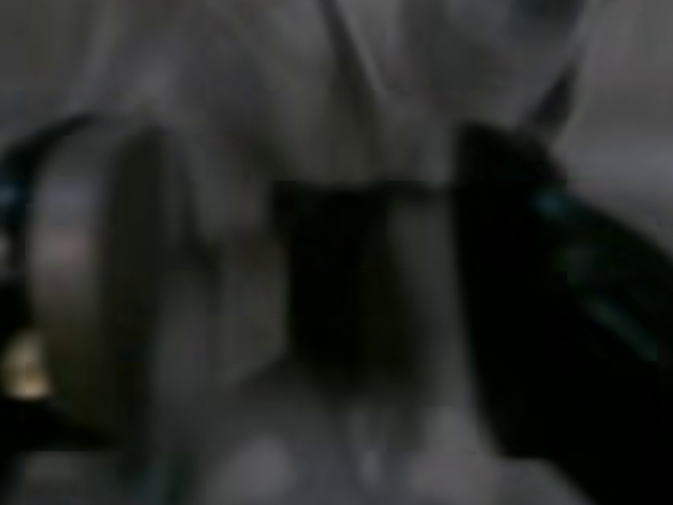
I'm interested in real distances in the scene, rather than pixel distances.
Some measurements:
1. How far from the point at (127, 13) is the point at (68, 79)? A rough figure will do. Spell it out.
Sixteen millimetres
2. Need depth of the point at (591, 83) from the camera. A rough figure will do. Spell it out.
One hundred thirty-five millimetres
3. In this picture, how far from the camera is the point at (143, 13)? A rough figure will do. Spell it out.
One hundred thirty-five millimetres
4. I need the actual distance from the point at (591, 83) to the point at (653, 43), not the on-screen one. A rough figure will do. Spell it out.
Twelve millimetres
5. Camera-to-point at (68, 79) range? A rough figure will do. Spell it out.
One hundred thirty-eight millimetres
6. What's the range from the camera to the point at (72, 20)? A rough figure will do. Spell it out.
One hundred thirty-six millimetres
